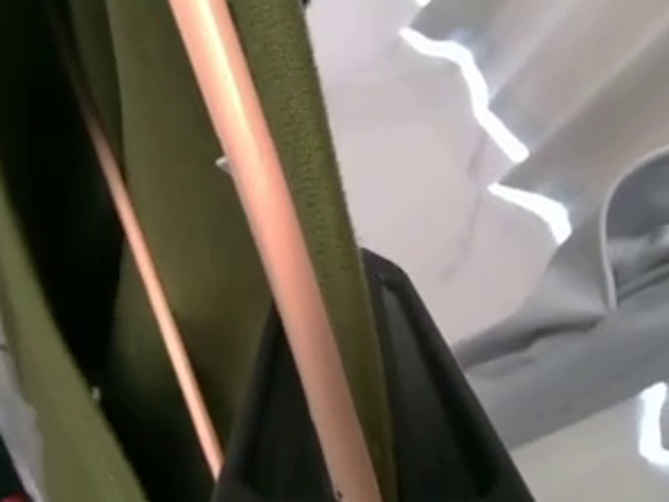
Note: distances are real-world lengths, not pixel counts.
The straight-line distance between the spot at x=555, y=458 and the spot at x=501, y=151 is 0.64 m.
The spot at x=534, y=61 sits 1.49 m from the camera.
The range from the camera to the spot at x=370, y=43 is 1.61 m.
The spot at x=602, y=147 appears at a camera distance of 1.40 m.
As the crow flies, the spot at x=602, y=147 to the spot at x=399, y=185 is 0.38 m.
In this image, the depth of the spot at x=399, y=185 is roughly 1.47 m.
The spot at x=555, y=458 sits 1.33 m from the camera.
